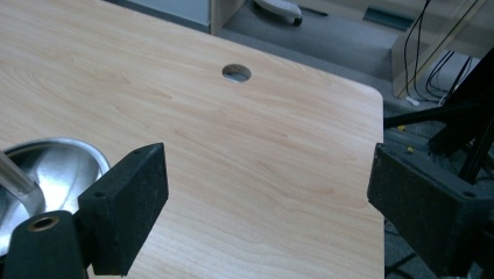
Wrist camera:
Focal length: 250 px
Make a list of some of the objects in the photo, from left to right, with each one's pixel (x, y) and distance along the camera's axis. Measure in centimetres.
- metal utensil: [13, 178], 22.3 cm
- silver metal bowl: [63, 169], 27.9 cm

